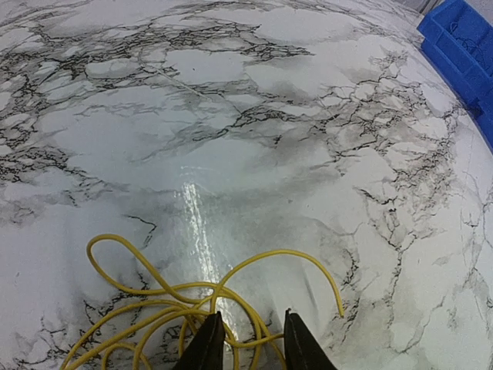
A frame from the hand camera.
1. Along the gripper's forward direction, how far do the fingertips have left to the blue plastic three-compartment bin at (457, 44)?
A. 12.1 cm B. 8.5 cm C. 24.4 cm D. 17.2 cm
C
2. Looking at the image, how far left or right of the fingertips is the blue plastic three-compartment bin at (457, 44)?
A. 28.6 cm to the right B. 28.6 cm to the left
A
